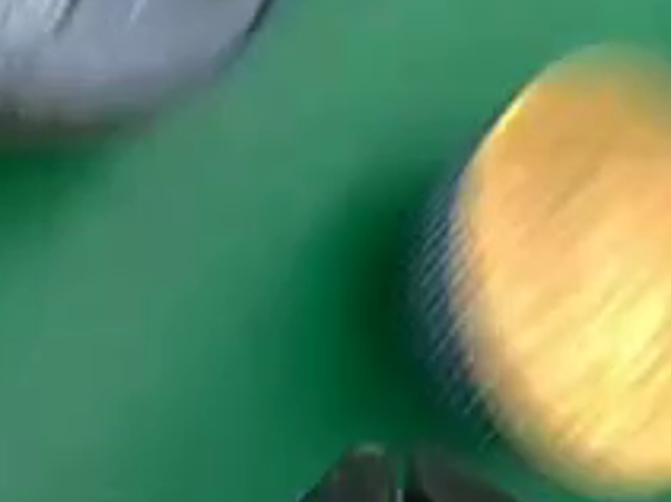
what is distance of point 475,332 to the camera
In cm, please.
around 28.1 centimetres
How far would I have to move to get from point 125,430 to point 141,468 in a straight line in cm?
around 1.1 centimetres
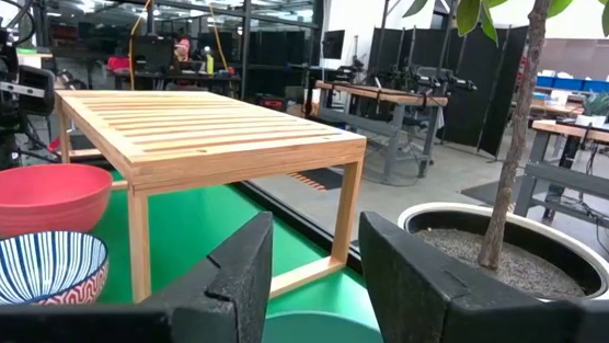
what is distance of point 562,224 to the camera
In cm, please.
around 253.7 centimetres
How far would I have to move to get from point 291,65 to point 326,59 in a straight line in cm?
around 70.6 centimetres
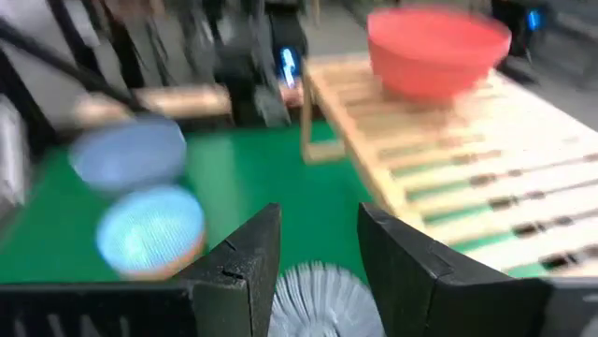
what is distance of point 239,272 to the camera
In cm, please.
around 6.1 centimetres
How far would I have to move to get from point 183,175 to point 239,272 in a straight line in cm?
around 48.6 centimetres
